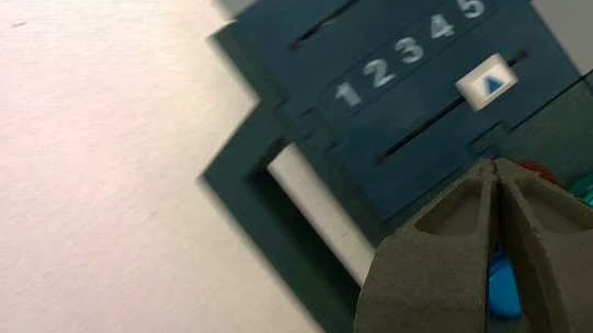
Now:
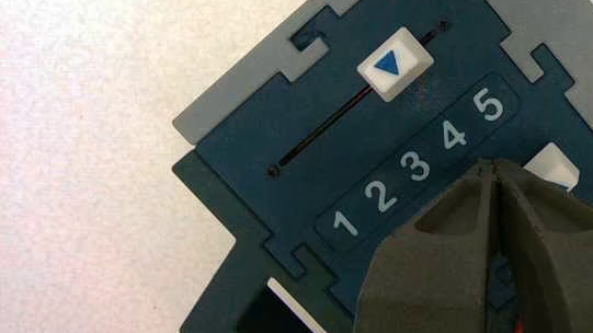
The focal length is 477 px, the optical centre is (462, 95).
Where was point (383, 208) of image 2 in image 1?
[379, 83]
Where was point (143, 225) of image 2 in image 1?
[151, 135]
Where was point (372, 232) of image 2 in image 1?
[368, 103]
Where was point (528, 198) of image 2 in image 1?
on the gripper
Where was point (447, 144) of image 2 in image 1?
[435, 34]
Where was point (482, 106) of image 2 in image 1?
[466, 5]
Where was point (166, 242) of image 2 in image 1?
[170, 153]
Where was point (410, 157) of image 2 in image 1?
[404, 42]
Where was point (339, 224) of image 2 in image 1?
[340, 95]
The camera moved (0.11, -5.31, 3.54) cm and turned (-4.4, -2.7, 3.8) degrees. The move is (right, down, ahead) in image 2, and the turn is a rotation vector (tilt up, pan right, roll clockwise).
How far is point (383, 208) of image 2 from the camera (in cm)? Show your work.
Match in image 1: (379, 83)
Lens distortion: small
Corrected for the turn = (379, 83) rotated by (4.4, 2.7, -3.8) degrees = (400, 51)
Parallax in y = 51 − 208 = -157 px
Pixels from centre = 51 − 95 = -44 px
Depth = (focal length × move down − pixels from centre × move ahead) / parallax = (477 × (-5.31) − (-44) × 3.54) / (-157) = (-2532.87 − (-155.76)) / (-157) = -2377.11 / (-157) = 15.1 cm
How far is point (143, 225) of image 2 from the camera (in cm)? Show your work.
Match in image 1: (151, 135)
Lens distortion: small
Corrected for the turn = (151, 135) rotated by (4.4, 2.7, -3.8) degrees = (186, 117)
Parallax in y = 117 − 225 = -108 px
Pixels from centre = 117 − 95 = 22 px
Depth = (focal length × move down − pixels from centre × move ahead) / parallax = (477 × (-5.31) − 22 × 3.54) / (-108) = (-2532.87 − 77.88) / (-108) = -2610.75 / (-108) = 24.2 cm
